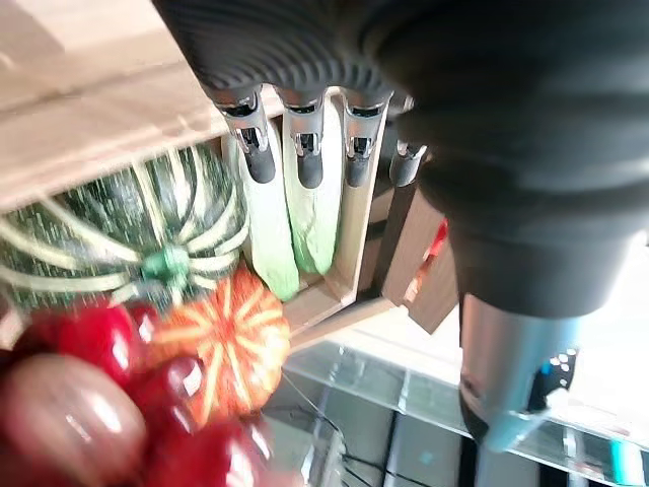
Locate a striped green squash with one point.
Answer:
(122, 223)

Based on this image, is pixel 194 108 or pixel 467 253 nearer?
pixel 467 253

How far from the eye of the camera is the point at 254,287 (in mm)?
420

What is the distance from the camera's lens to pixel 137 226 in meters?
0.221

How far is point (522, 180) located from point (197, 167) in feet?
0.809

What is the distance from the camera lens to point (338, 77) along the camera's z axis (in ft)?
0.254

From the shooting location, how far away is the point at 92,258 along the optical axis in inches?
8.48

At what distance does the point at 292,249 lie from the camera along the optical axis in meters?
0.400

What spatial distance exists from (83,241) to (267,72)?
0.655 feet

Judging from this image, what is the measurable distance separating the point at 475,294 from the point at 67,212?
242mm

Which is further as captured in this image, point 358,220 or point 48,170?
point 358,220

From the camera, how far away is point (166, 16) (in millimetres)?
64

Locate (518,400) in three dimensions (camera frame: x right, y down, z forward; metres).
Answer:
(0.038, 0.028, 0.064)

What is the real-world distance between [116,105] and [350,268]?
0.309 metres

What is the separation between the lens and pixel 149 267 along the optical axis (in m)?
0.245

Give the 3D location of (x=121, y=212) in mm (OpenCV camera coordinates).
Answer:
(-139, -32, 211)

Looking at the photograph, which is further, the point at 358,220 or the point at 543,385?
the point at 358,220

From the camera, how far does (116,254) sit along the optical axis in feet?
0.730
